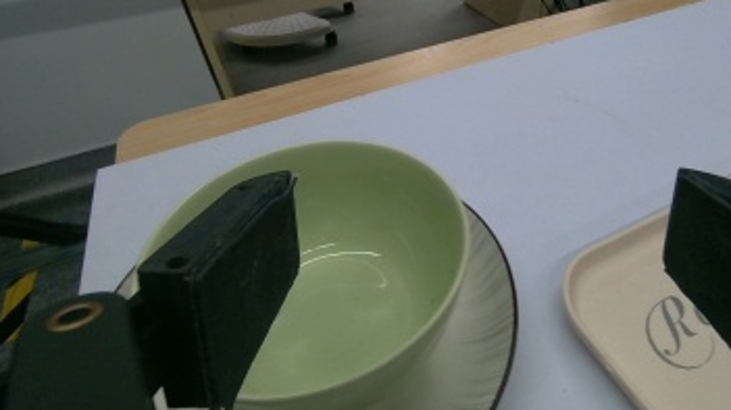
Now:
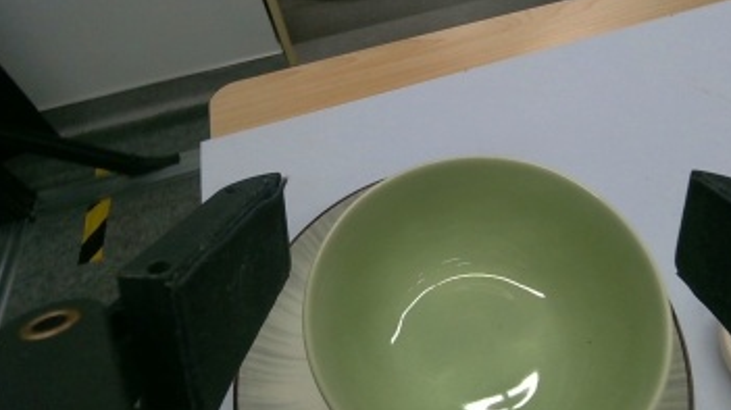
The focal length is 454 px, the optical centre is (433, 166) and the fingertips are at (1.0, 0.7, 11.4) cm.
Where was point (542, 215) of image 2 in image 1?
[387, 189]
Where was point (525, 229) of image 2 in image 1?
[376, 205]
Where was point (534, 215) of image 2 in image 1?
[381, 190]
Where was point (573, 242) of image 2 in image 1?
[413, 210]
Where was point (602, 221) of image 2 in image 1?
[434, 189]
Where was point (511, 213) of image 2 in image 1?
[362, 190]
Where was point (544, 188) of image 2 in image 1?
[390, 165]
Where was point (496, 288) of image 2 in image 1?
[356, 263]
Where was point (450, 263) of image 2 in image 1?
[317, 245]
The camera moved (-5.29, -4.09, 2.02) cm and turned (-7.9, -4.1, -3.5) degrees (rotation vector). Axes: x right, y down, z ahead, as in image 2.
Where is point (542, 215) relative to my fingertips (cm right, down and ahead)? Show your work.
Match in image 1: (387, 189)
Lens distortion: small
Corrected for the turn = (387, 189) rotated by (7.9, 4.1, 3.5) degrees = (420, 124)
Shift in x = 420 - 542 = -122 px
Pixels from centre = 420 - 433 = -13 px
Depth = (focal length * move right - pixels from centre * move ahead) / shift = (454 * (-5.29) - (-13) * 2.02) / (-122) = (-2401.66 - (-26.26)) / (-122) = -2375.4 / (-122) = 19.5 cm
Right of the camera = (x - centre x) * depth / focal length = (542 - 433) * 19.5 / 454 = 4.7 cm
Down from the camera = (y - centre y) * depth / focal length = (215 - 166) * 19.5 / 454 = 2.1 cm
Offset = (right, down, depth) - fingertips = (4.7, 2.1, 19.5) - (1.0, 0.7, 11.4) = (3.7, 1.4, 8.1) cm
Would closing now pinch that exact spot? no
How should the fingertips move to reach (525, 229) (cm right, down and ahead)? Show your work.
Match in image 1: (376, 205)
Lens distortion: small
Corrected for the turn = (376, 205) rotated by (7.9, 4.1, 3.5) degrees = (409, 140)
Shift in x = 409 - 525 = -116 px
Pixels from centre = 409 - 433 = -24 px
Depth = (focal length * move right - pixels from centre * move ahead) / shift = (454 * (-5.29) - (-24) * 2.02) / (-116) = (-2401.66 - (-48.48)) / (-116) = -2353.18 / (-116) = 20.3 cm
Right of the camera = (x - centre x) * depth / focal length = (525 - 433) * 20.3 / 454 = 4.1 cm
Down from the camera = (y - centre y) * depth / focal length = (229 - 166) * 20.3 / 454 = 2.8 cm
Offset = (right, down, depth) - fingertips = (4.1, 2.8, 20.3) - (1.0, 0.7, 11.4) = (3.1, 2.1, 8.9) cm
Would closing now pinch that exact spot? no
